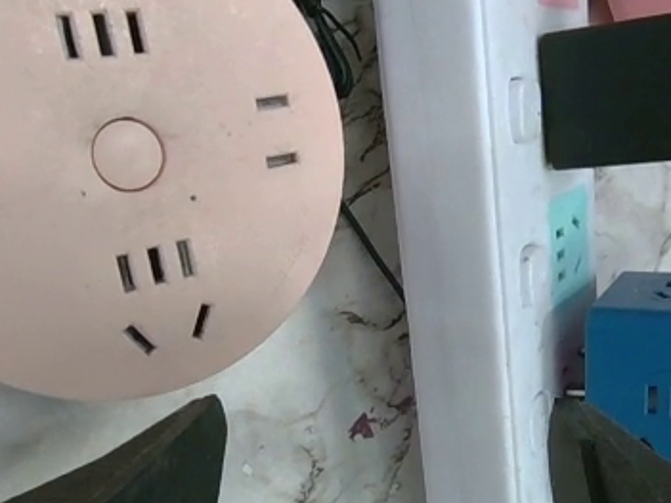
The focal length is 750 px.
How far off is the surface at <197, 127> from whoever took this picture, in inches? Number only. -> 6.4
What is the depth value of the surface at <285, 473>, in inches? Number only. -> 8.5
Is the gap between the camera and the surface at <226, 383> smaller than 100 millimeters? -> no
